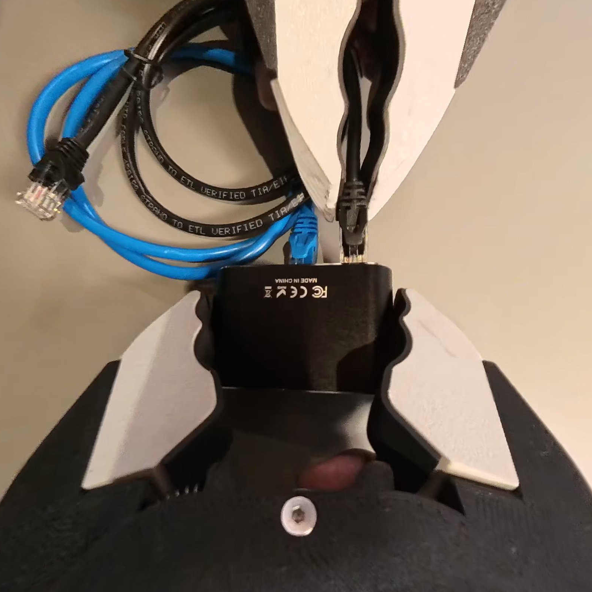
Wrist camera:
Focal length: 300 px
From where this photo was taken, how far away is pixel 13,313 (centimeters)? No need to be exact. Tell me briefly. 14 centimeters or so.
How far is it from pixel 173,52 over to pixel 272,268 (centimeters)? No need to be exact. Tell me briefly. 13 centimeters or so.
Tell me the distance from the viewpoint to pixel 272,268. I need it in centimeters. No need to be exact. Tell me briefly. About 13 centimeters.
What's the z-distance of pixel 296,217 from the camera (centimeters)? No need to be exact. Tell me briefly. Around 15 centimeters.
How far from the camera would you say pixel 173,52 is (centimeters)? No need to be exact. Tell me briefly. Roughly 16 centimeters.
